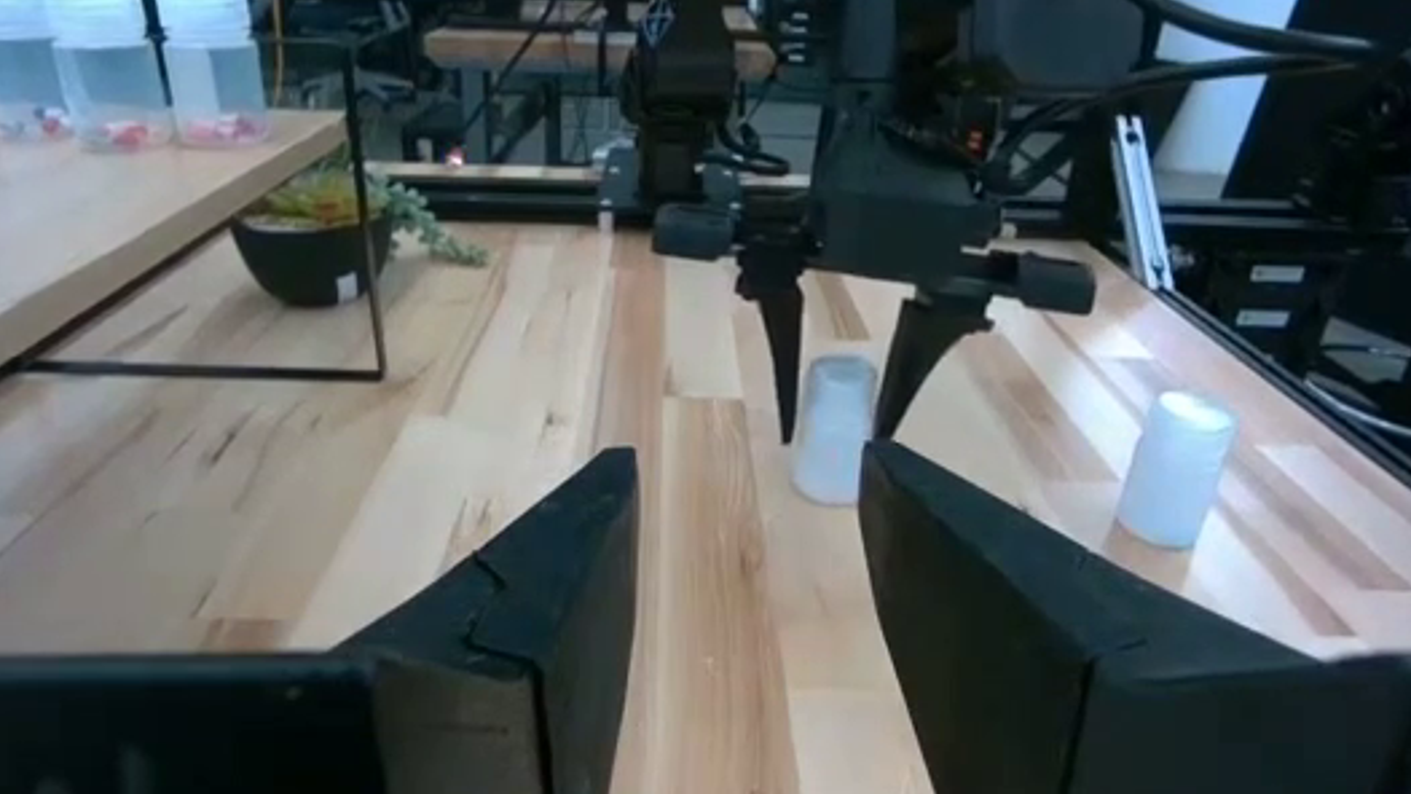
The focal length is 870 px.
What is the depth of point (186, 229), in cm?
28.6
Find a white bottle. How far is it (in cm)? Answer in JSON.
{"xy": [1, 1], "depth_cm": 34.2}
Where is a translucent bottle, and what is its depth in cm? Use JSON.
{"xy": [215, 84], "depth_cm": 37.2}
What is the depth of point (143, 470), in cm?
40.2
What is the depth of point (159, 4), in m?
0.351
